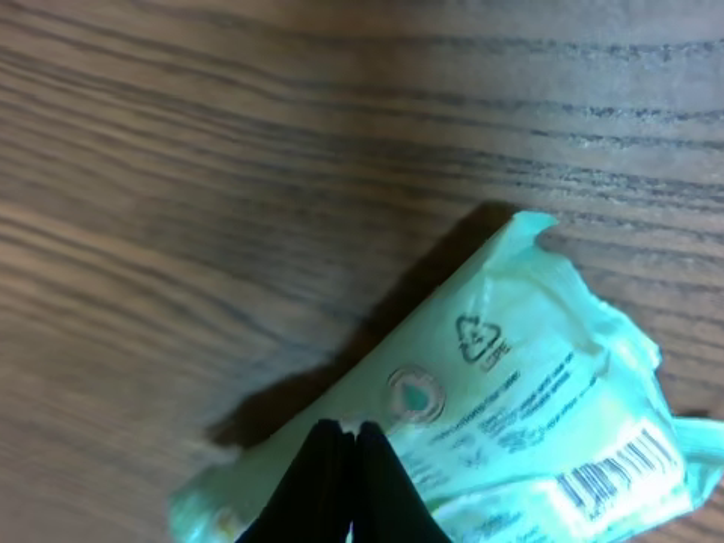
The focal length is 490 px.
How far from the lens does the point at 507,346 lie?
0.322ft

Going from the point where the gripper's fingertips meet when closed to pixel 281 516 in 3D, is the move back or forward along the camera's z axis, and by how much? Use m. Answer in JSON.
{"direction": "back", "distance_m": 0.036}

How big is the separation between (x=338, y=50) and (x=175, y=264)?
2.73 inches

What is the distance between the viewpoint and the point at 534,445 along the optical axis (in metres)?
0.10

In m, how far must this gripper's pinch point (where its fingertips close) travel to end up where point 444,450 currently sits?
0.02

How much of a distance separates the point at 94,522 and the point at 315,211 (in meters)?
0.14

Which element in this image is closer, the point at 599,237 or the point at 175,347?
the point at 599,237

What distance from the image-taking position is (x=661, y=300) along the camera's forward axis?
0.12 metres

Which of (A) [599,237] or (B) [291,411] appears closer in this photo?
(A) [599,237]

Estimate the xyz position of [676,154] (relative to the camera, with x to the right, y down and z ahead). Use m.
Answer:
(0.068, -0.025, 0.107)

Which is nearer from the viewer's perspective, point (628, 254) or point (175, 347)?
point (628, 254)

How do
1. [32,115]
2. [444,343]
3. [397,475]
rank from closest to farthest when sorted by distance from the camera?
1. [397,475]
2. [444,343]
3. [32,115]

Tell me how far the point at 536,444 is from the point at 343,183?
73mm

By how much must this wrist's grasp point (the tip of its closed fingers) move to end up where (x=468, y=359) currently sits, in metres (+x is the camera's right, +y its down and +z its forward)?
(0.025, -0.016, 0.004)

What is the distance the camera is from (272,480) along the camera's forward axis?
11.1 centimetres

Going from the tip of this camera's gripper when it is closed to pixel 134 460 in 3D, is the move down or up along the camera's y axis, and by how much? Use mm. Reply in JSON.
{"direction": "down", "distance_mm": 27}

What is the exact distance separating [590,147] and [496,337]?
4.8cm

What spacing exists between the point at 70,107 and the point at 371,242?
3.34 inches

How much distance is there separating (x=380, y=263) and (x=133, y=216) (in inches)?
2.65

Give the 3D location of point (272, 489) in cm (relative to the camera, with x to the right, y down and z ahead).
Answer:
(-2.0, 4.9, 11.0)

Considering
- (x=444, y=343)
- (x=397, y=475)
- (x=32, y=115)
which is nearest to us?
(x=397, y=475)

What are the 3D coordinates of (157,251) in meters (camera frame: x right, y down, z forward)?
(-0.055, -0.006, 0.131)

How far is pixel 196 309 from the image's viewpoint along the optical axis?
0.13m

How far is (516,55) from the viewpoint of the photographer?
106mm

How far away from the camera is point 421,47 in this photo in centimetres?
10.8

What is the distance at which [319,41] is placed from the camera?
0.11 metres

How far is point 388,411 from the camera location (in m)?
0.10
